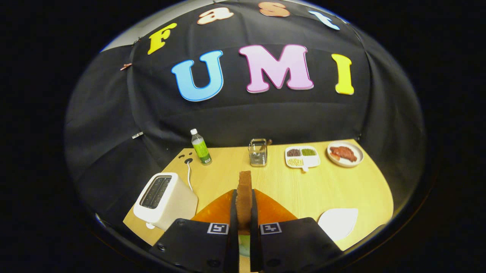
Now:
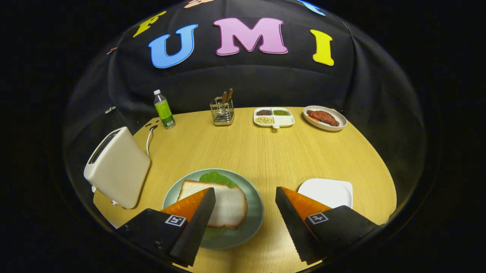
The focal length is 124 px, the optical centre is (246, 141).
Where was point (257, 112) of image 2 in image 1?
[288, 153]
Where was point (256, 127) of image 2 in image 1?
[288, 168]
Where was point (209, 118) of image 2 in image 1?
[244, 157]
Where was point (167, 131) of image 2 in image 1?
[205, 167]
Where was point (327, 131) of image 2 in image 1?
[346, 167]
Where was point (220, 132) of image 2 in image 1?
[257, 173]
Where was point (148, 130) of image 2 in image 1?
[184, 163]
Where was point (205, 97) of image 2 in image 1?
[238, 134]
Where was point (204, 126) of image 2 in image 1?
[241, 165]
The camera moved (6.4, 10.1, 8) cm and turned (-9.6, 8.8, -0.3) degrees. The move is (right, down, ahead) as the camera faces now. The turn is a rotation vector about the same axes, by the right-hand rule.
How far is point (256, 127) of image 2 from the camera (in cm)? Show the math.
In image 1: (288, 168)
Lens distortion: too large to triangulate
Depth ≈ 45.5 cm
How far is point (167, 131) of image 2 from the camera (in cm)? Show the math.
In image 1: (205, 167)
Lens distortion: too large to triangulate
Depth ≈ 48.5 cm
